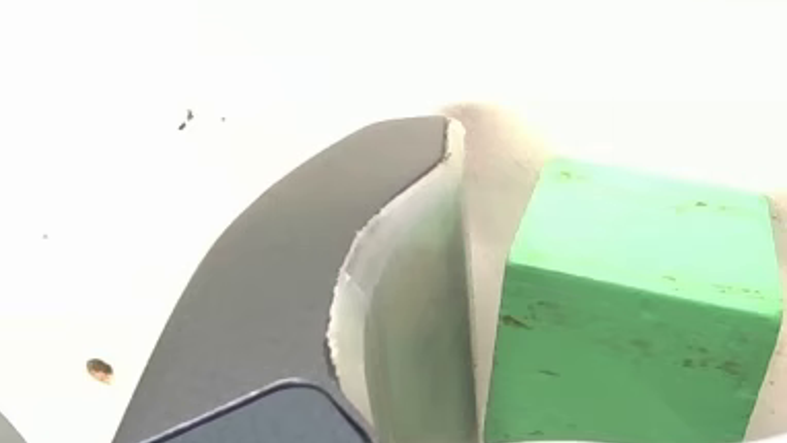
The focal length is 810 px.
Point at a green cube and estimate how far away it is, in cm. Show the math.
Location: (641, 291)
Opposite edges: (501, 298), (776, 334)
Size in pixels = √((776 - 501)² + (334 - 298)²) = 277 px
Actual size ≈ 4.0 cm
Distance from the camera = focal length × actual size / size in pixels = 810 × 4.0 / 277 = 11.7 cm
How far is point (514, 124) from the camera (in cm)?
15.2
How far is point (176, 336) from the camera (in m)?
0.08
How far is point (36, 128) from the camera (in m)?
0.18
